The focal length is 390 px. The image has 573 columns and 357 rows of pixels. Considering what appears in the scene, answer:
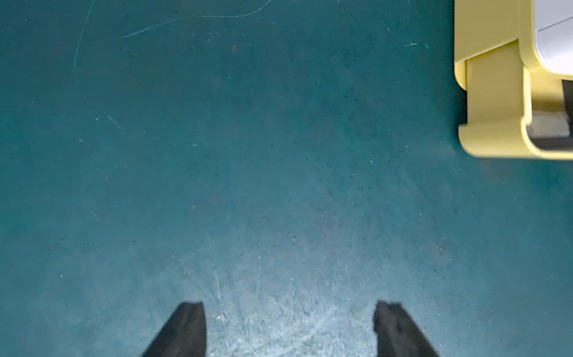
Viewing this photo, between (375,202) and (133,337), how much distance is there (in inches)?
6.14

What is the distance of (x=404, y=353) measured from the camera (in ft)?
0.27

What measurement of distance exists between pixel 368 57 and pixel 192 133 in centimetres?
12.0

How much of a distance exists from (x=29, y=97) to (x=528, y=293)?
0.33 m

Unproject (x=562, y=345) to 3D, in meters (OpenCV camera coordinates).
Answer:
(0.180, 0.099, 0.276)

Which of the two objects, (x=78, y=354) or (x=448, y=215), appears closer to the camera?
(x=78, y=354)

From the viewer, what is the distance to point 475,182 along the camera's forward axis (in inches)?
10.28

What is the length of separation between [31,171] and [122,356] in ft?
0.35

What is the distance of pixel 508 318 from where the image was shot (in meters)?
0.27

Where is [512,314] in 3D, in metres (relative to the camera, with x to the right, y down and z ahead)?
(0.146, 0.079, 0.269)

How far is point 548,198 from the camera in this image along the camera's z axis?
0.27 metres

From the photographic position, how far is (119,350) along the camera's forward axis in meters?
0.24

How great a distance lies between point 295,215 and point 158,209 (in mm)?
80

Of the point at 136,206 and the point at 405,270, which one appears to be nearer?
the point at 136,206

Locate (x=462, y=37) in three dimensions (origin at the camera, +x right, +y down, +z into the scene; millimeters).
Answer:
(112, -84, 238)

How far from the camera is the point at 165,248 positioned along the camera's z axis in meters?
0.24

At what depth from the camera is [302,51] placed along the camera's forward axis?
9.46 inches

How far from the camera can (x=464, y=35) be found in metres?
0.24

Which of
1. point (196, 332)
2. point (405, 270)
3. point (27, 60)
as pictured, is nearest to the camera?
point (196, 332)

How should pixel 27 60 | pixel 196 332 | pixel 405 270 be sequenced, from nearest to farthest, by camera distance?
pixel 196 332, pixel 27 60, pixel 405 270

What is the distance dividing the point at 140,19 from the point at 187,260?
136mm

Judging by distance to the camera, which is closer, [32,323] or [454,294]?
[32,323]

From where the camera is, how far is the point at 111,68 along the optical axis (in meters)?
0.23
